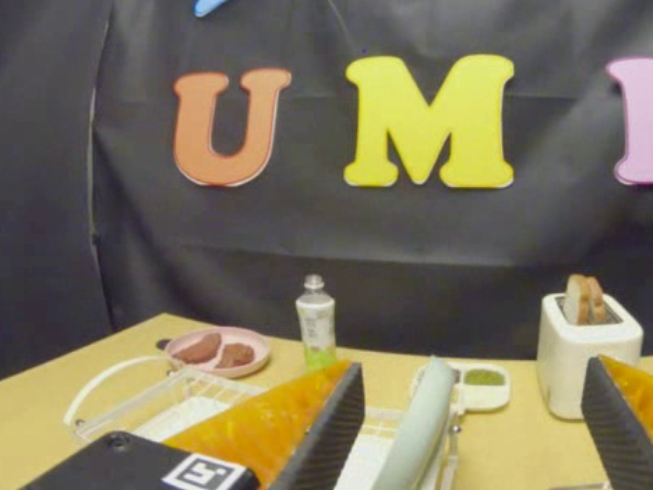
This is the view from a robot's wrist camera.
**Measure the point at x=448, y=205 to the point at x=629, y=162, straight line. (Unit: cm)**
The distance is about 38.2 cm.

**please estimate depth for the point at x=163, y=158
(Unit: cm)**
108.0 cm or so.

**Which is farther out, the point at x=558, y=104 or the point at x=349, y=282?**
Probably the point at x=349, y=282.

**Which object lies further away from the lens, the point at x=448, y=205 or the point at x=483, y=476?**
That's the point at x=448, y=205.

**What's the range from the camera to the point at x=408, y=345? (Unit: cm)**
It's about 94.1 cm away.

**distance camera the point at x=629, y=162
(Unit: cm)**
Maybe 71.1 cm.

